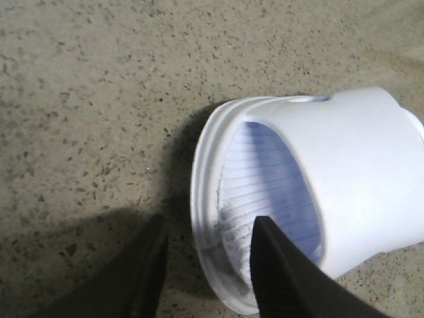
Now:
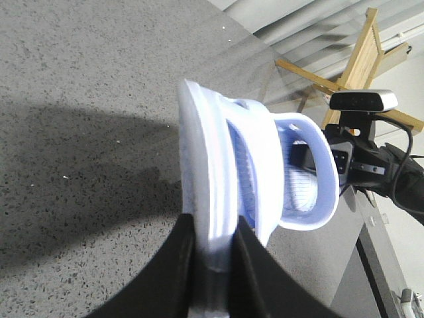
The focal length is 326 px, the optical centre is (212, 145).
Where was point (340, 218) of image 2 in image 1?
out of view
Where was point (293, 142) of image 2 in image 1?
out of view
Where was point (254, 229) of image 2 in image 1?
moved
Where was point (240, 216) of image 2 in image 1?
moved
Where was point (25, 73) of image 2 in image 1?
[249, 21]
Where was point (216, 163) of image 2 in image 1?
moved
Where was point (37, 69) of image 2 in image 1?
[259, 15]
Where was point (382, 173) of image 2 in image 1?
out of view
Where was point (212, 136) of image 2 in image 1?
moved
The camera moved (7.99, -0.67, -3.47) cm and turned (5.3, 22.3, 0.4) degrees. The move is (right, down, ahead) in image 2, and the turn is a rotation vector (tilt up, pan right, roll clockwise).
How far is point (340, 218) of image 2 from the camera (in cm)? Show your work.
Match in image 1: out of view, so can't triangulate
Estimated depth: about 100.3 cm
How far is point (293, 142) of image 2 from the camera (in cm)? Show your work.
Match in image 1: out of view, so can't triangulate
Estimated depth: about 27.9 cm
